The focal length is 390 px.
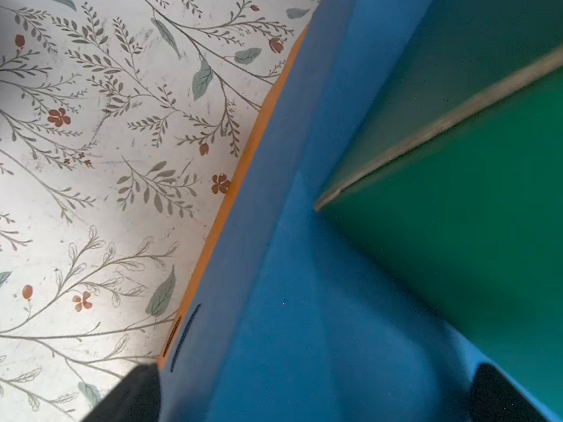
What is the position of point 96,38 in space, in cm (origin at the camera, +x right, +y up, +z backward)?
(-15.1, 13.4, -32.2)

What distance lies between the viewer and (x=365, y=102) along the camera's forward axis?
0.11 metres

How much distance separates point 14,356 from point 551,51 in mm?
316

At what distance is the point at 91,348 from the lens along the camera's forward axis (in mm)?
283

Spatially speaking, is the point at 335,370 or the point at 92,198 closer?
the point at 335,370

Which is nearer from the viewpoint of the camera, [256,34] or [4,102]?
[4,102]

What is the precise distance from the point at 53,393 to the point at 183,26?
0.28m

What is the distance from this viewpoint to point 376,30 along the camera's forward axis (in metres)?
0.11

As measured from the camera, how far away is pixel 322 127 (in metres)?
0.10

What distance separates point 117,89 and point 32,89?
0.06 metres

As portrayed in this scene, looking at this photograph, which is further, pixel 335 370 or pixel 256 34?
pixel 256 34

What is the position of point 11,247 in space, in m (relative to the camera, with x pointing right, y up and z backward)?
(-0.176, -0.021, -0.278)

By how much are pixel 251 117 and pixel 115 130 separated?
11.3 cm

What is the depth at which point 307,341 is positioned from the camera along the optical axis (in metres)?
0.09

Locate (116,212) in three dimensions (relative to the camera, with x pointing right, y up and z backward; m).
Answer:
(-0.121, 0.001, -0.304)

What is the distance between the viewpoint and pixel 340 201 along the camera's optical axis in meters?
0.09

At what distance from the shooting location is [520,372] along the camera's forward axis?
0.09 meters

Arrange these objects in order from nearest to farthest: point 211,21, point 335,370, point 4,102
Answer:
point 335,370, point 4,102, point 211,21

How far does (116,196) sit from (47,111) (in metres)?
0.08

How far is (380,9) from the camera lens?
11.6cm

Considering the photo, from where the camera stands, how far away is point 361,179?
0.259 ft

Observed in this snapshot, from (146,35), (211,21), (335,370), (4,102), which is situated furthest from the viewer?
(211,21)

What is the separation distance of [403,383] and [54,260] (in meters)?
0.27
